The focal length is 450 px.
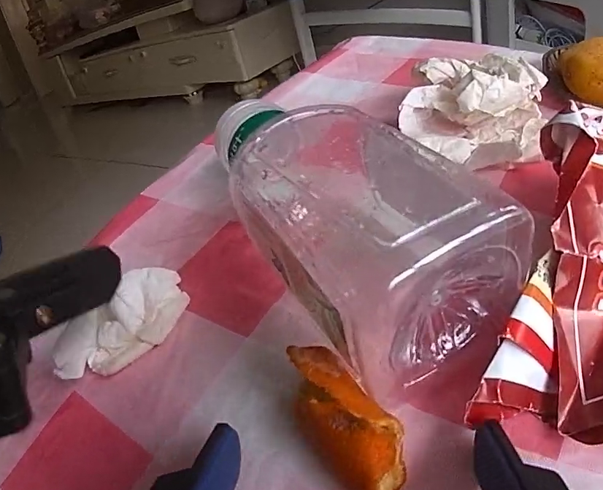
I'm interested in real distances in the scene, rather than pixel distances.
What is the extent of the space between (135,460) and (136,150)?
1489 millimetres

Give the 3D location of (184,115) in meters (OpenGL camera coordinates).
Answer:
(-0.437, 0.489, -1.586)

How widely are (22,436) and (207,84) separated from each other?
1.70 meters

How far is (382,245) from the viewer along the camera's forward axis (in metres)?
0.10

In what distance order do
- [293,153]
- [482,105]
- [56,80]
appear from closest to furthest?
[293,153] → [482,105] → [56,80]

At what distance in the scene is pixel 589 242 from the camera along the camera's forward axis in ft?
0.39

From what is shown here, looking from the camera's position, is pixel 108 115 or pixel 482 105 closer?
pixel 482 105

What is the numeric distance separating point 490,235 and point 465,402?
52 mm

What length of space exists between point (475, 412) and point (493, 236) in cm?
4.6

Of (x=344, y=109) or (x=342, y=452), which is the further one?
(x=344, y=109)

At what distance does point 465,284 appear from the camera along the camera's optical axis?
10.4 cm

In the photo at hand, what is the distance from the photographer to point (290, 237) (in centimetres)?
12.4

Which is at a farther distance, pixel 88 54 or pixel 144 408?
pixel 88 54

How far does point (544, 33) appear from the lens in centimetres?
88.0

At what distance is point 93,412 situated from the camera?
14.7 cm

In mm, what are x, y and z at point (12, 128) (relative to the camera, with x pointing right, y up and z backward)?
(-2111, 934, -2720)

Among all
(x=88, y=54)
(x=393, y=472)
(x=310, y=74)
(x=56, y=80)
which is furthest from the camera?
(x=56, y=80)

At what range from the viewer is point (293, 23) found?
142.2 cm

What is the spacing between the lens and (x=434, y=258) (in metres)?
0.10

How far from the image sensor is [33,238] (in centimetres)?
125.2

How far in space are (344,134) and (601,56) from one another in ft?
0.69

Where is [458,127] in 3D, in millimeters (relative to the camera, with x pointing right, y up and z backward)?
(77, 62, -215)

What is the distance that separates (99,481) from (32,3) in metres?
3.08
